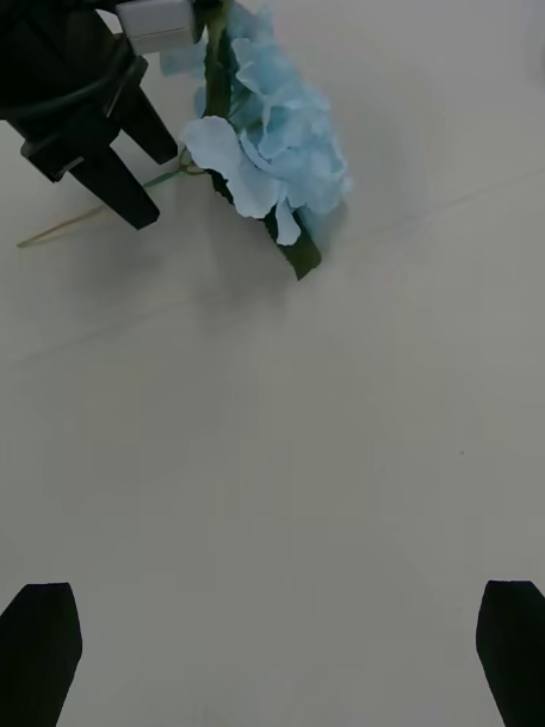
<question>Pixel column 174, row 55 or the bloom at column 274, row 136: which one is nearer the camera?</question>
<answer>the bloom at column 274, row 136</answer>
